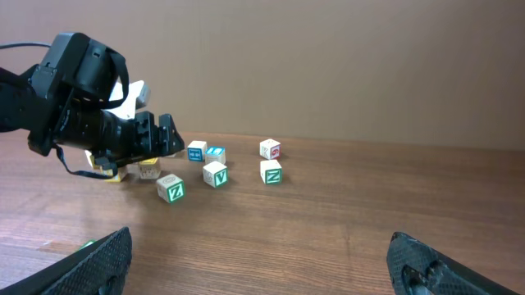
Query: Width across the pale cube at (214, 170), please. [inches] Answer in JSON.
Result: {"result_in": 1.6}
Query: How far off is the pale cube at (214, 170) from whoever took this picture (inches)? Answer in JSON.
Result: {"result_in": 17.4}
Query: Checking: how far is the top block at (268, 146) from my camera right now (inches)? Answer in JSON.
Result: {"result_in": 20.8}
